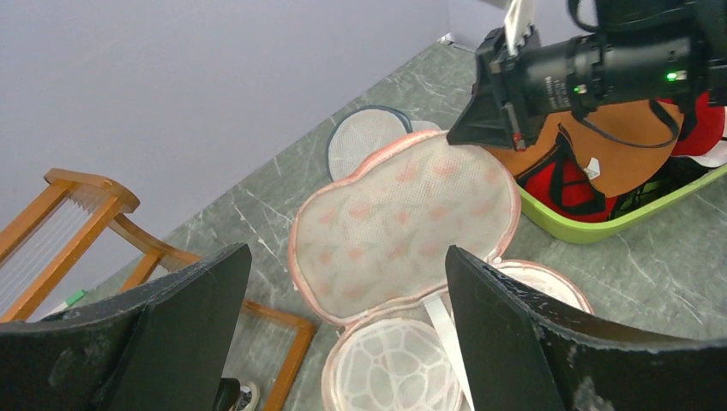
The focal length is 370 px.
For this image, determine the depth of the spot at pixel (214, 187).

It's 723 mm away.

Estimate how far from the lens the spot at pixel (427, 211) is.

About 423 mm.

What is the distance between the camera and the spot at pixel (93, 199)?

Maybe 322 mm.

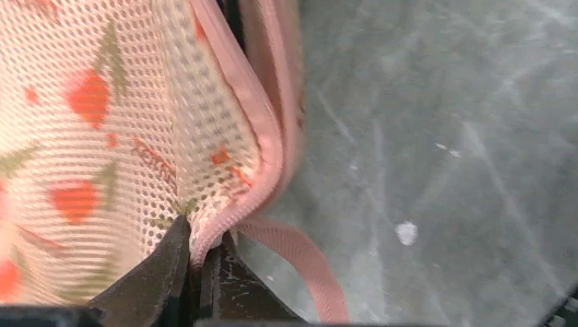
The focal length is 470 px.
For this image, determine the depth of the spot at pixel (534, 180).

It's 232 mm away.

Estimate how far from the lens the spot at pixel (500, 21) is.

About 229 mm.

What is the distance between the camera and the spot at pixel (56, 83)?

Maybe 157 mm.

